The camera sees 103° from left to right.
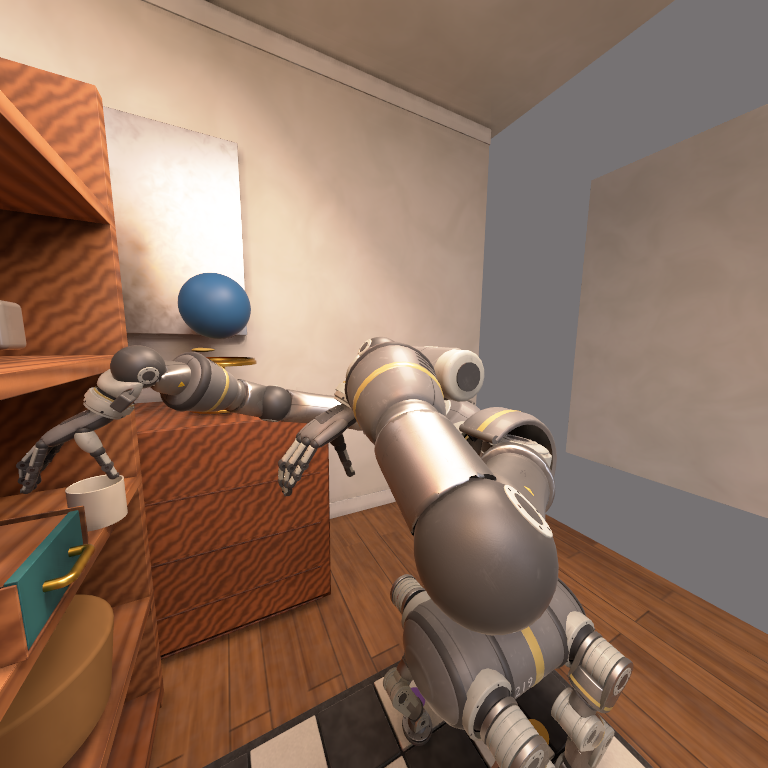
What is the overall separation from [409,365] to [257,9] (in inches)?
94.53

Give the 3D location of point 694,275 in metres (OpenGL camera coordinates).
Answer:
(2.615, 0.914, -2.567)

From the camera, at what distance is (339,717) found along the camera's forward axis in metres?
1.026

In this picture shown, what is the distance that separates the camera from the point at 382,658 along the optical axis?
1.248 meters

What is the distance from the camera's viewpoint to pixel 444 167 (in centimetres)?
230.4

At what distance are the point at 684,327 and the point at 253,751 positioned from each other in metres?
3.815

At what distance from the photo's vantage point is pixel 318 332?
2022 millimetres

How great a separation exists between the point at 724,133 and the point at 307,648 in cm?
440.7

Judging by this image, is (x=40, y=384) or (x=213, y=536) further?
(x=213, y=536)

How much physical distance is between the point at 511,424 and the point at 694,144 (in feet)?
12.283

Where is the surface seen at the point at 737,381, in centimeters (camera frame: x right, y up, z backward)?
(276.4, 2.0, -238.3)

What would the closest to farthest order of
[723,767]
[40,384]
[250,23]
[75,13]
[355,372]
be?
[355,372], [40,384], [723,767], [75,13], [250,23]

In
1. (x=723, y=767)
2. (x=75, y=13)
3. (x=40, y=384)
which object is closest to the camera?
(x=40, y=384)

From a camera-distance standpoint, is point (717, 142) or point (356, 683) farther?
point (717, 142)

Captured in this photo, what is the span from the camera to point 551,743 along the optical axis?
0.965 meters

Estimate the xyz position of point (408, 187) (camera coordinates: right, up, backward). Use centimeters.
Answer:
(17.6, 141.1, -218.9)

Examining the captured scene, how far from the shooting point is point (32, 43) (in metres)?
1.304

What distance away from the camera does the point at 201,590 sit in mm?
1252

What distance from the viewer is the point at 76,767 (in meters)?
0.607

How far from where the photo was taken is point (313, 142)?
186.2 cm

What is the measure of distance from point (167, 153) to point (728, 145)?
3892mm

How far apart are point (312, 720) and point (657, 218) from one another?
13.647 ft

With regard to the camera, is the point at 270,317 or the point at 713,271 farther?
the point at 713,271
